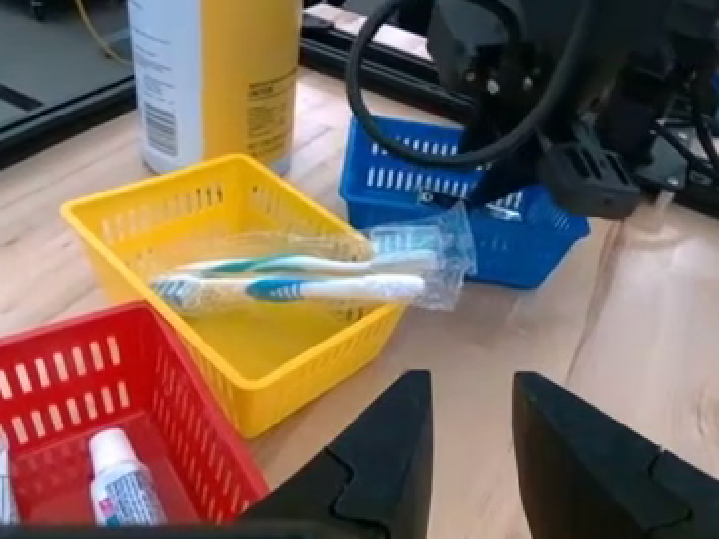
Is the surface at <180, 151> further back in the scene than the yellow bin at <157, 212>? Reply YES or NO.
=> YES
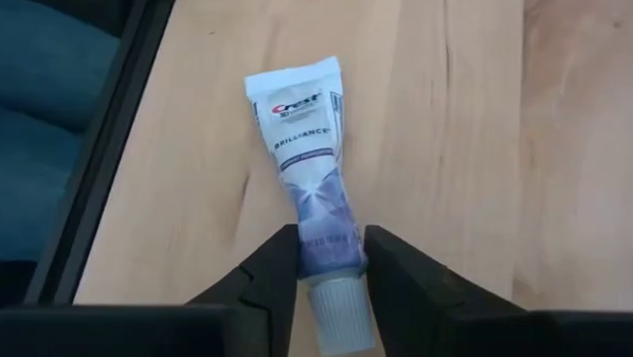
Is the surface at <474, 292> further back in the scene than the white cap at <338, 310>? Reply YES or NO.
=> NO
